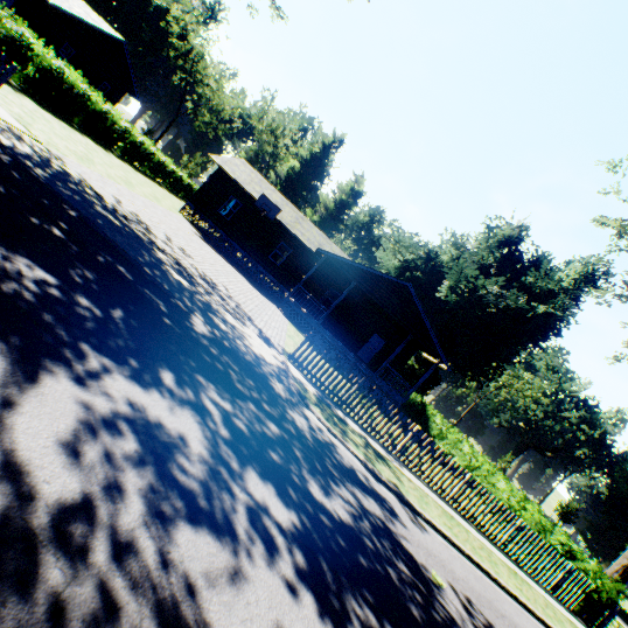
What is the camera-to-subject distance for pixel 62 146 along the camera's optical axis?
1367 cm

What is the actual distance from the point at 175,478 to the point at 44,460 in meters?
1.23

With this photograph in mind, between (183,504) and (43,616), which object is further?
(183,504)

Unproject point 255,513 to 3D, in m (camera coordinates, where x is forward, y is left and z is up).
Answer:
(4.26, 0.65, -2.19)

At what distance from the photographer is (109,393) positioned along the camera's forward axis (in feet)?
13.2

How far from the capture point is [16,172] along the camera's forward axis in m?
7.46

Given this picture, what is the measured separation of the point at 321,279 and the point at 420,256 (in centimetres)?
2021

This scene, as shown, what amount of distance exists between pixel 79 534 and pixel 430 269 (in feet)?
133

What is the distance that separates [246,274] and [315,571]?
2362 cm

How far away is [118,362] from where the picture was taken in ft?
15.2

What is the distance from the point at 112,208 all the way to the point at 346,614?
11.8 m

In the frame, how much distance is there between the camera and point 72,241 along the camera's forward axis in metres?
6.75

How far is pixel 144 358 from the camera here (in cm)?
519

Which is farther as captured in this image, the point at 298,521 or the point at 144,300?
the point at 144,300

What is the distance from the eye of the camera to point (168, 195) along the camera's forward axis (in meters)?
32.7

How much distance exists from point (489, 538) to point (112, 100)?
1564 inches

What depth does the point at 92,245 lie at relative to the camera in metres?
7.33

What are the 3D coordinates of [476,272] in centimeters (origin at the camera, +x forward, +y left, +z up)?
(3567, -1570, 407)

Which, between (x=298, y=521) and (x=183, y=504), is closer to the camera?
(x=183, y=504)

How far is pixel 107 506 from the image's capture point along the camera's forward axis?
2928 millimetres

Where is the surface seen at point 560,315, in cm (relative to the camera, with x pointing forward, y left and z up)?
(3289, -2184, -7)

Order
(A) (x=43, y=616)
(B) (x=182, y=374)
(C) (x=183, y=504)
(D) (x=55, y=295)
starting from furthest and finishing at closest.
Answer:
(B) (x=182, y=374), (D) (x=55, y=295), (C) (x=183, y=504), (A) (x=43, y=616)

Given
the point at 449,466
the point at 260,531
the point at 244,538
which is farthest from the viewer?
the point at 449,466
